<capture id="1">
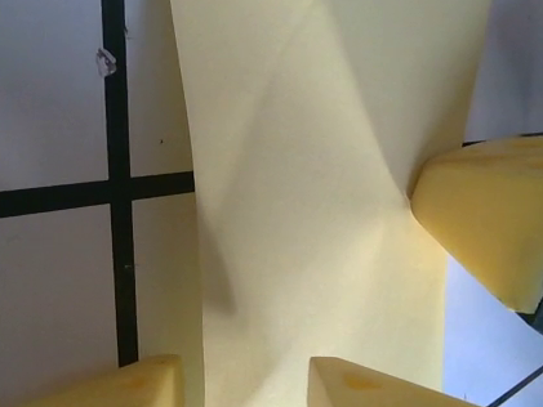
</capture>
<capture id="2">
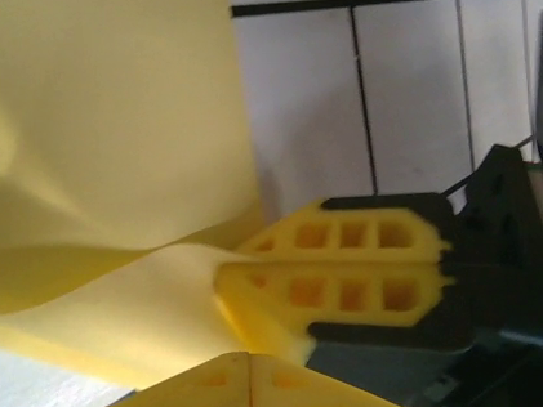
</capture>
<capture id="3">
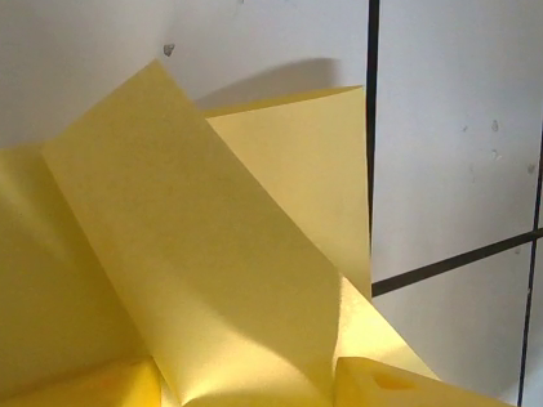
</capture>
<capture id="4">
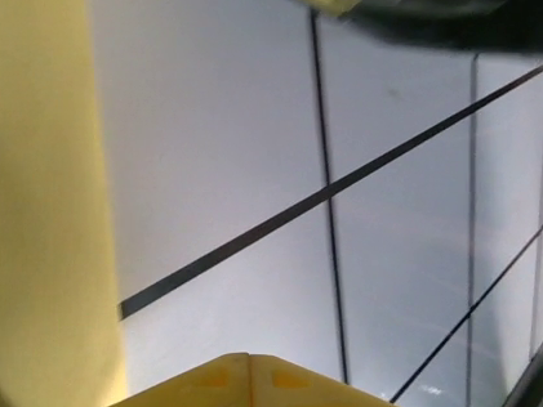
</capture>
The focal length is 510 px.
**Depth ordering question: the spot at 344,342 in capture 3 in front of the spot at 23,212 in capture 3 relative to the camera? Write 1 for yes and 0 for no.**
0

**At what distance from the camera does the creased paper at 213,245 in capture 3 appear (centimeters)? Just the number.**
8.3

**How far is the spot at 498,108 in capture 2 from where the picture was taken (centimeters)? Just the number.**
32.1

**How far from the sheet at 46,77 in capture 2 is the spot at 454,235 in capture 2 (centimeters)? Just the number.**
11.6

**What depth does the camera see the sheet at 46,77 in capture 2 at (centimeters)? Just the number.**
11.8

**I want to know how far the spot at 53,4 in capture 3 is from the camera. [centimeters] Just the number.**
7.3

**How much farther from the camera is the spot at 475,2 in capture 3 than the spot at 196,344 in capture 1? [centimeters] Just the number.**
4.8

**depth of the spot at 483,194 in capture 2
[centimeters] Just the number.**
16.8

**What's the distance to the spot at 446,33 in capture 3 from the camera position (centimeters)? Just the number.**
14.1

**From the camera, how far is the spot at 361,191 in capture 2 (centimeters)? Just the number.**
21.7

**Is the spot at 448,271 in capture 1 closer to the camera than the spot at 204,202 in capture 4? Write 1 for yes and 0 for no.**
0

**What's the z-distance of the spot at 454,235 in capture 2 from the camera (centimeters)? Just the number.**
14.7

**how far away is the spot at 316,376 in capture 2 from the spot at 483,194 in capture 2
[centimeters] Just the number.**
10.9

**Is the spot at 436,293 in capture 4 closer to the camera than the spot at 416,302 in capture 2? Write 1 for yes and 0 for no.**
0

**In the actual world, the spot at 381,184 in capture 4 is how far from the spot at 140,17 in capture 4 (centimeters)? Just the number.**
10.2

